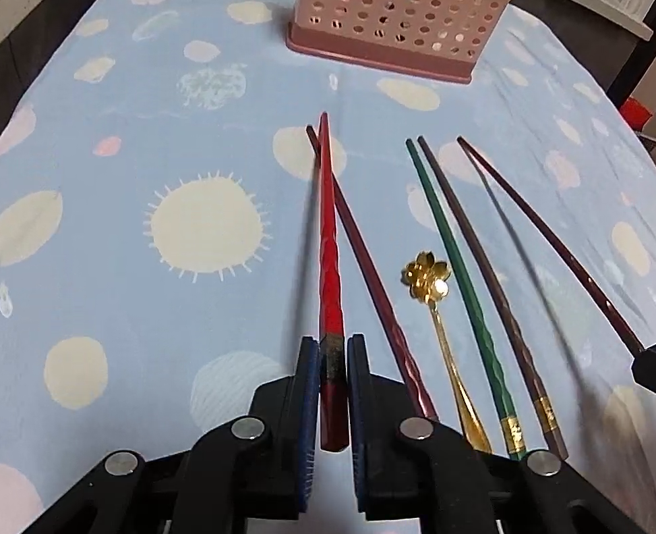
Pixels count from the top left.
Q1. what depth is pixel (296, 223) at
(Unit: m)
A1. 0.229

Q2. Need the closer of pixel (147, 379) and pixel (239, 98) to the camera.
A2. pixel (147, 379)

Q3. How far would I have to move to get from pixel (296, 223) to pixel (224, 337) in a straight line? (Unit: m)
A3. 0.077

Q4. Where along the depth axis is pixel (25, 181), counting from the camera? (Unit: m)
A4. 0.199

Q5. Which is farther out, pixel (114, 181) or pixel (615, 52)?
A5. pixel (615, 52)

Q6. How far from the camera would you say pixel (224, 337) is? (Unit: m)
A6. 0.186

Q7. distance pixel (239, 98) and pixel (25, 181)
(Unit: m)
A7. 0.157

